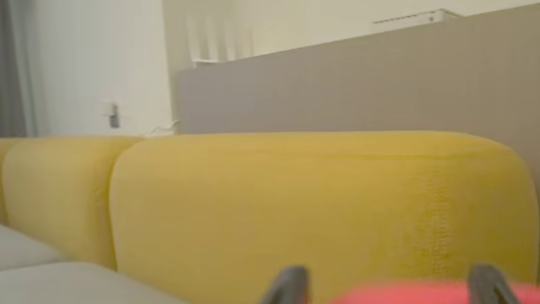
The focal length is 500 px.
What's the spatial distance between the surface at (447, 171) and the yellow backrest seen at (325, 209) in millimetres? 203 mm
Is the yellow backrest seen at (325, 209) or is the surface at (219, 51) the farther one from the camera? the surface at (219, 51)
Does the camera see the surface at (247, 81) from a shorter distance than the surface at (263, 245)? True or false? false
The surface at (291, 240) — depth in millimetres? 820 mm
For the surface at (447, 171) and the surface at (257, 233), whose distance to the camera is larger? the surface at (257, 233)
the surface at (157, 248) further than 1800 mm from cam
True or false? false
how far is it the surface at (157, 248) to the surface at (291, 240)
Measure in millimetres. 532 mm
